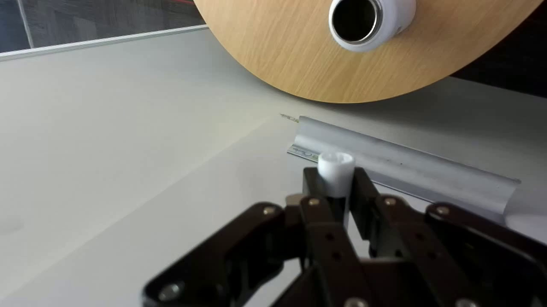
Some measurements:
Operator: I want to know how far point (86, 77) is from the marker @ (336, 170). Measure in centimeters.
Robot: Looks like 77.8 cm.
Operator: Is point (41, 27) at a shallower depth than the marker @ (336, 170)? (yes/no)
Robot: no
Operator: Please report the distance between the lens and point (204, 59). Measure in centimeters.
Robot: It's roughly 96.3 cm from the lens.
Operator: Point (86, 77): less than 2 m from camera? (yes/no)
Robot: yes
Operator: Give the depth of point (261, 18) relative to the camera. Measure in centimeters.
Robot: The camera is 69.1 cm from point (261, 18).
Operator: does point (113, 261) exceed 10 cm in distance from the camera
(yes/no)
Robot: yes
